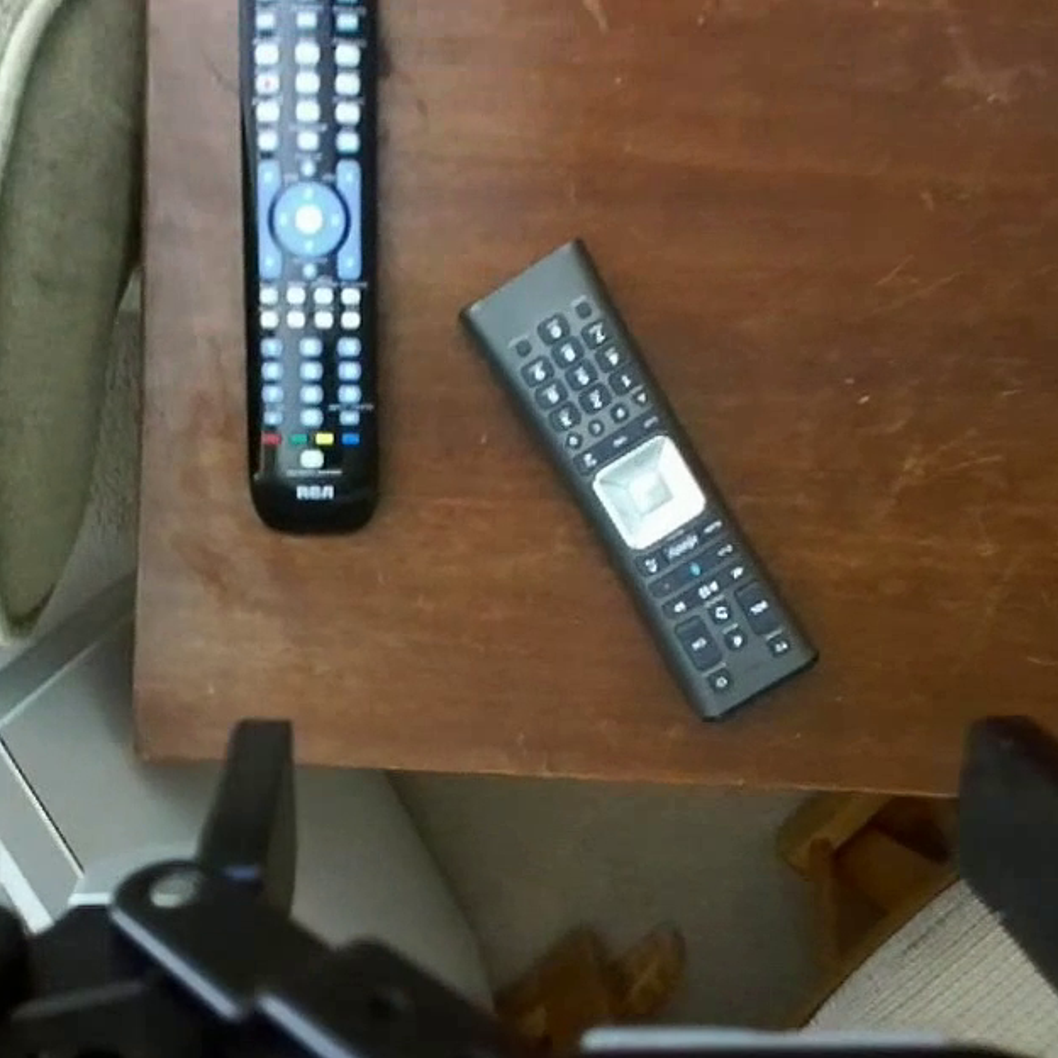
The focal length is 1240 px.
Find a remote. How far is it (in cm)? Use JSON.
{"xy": [545, 324], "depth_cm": 45.3}
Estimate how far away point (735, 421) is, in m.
0.484
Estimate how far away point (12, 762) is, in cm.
44.0
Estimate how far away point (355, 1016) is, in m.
0.090
